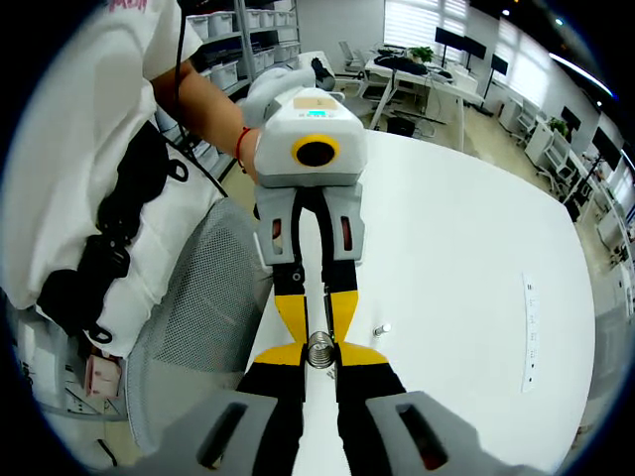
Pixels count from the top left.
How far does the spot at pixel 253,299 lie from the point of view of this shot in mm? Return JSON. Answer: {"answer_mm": 369}
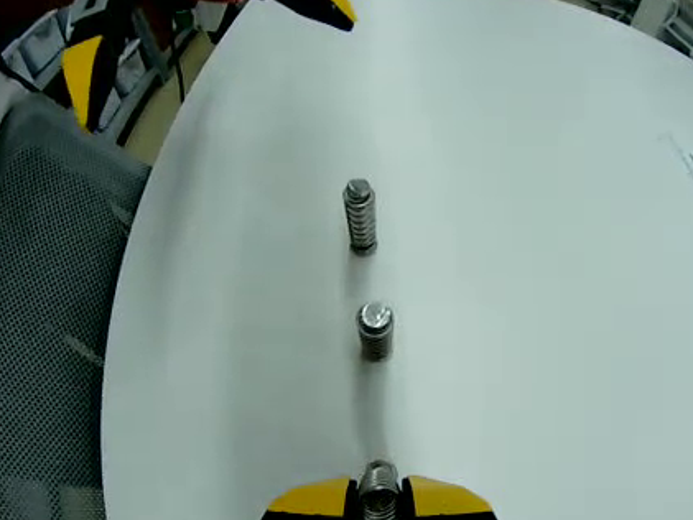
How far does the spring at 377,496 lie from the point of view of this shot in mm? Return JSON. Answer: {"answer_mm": 94}
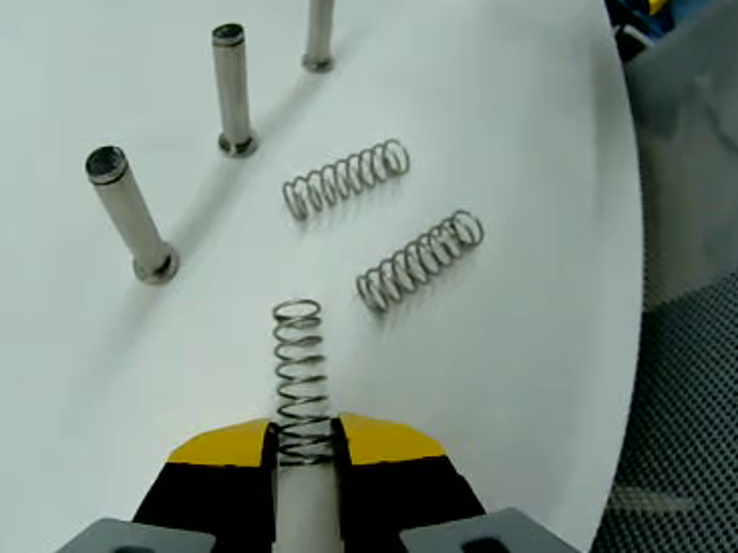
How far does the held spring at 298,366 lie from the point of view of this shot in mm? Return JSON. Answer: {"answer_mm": 137}
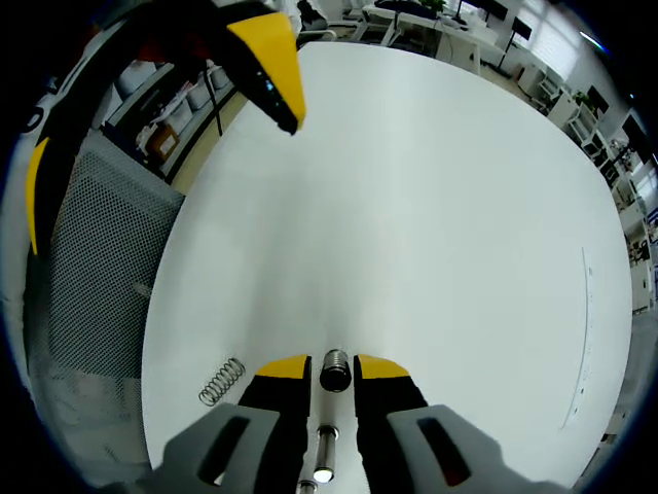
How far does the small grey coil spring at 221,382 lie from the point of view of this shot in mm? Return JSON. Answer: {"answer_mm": 139}
